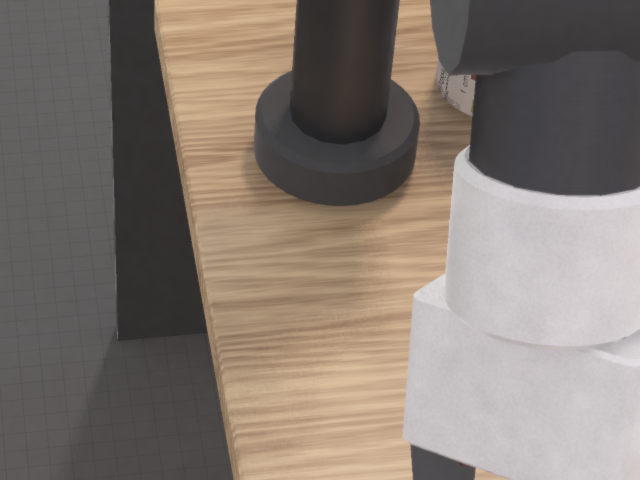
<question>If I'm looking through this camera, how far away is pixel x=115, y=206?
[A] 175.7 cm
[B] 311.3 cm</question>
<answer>[A] 175.7 cm</answer>
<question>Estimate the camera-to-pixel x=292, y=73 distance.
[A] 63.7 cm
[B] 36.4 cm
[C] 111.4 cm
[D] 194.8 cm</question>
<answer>[C] 111.4 cm</answer>
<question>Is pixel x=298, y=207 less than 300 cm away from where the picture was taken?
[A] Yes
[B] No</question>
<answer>[A] Yes</answer>
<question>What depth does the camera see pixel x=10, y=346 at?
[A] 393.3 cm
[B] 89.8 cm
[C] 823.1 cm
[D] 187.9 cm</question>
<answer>[D] 187.9 cm</answer>
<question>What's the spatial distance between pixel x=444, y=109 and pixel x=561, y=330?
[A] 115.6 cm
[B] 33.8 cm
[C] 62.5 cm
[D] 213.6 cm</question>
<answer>[C] 62.5 cm</answer>
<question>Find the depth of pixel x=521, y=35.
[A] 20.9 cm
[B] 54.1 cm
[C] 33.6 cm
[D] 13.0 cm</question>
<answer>[B] 54.1 cm</answer>
